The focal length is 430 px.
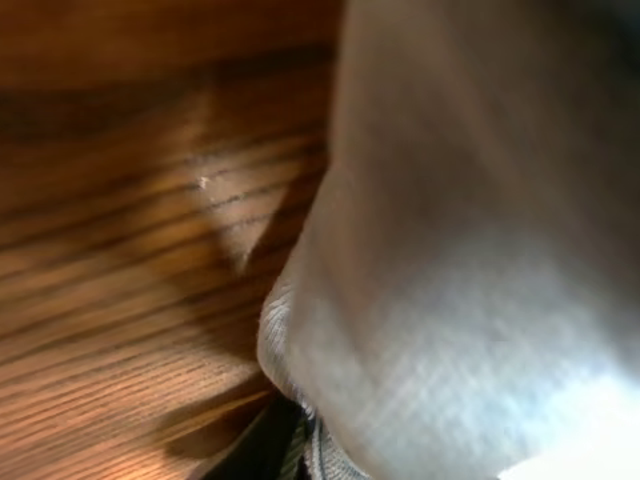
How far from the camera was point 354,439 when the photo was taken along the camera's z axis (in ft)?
0.240

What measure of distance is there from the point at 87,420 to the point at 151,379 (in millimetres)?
16

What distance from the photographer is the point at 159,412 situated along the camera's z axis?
9.4cm

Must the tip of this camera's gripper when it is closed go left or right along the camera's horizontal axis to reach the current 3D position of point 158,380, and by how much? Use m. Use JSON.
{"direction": "left", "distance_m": 0.038}

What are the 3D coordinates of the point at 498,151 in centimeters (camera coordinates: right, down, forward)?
(2.3, -1.2, 5.5)

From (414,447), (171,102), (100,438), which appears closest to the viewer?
(171,102)

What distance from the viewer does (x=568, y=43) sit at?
49 millimetres

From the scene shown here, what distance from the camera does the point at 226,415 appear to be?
4.13 inches

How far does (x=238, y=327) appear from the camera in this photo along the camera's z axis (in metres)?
0.083

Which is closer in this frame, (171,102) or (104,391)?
(171,102)

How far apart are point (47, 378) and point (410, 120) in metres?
0.072

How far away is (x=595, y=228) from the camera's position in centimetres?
5.7

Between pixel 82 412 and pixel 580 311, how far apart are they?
90 millimetres

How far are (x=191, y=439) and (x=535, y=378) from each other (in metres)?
0.082

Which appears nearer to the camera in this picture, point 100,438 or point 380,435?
point 380,435

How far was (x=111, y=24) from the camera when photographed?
44 mm

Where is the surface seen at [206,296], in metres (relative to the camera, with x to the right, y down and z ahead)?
(-0.019, 0.009, 0.074)

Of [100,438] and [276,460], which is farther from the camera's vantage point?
[100,438]

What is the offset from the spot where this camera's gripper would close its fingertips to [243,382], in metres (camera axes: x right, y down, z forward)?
(-0.024, -0.003, 0.002)

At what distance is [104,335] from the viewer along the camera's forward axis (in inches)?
2.88

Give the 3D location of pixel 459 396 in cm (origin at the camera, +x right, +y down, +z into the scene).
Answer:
(2.2, 2.5, 6.7)

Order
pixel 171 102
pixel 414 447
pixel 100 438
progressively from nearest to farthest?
pixel 171 102, pixel 414 447, pixel 100 438

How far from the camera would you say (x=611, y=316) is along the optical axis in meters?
0.061

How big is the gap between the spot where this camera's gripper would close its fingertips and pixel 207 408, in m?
0.033
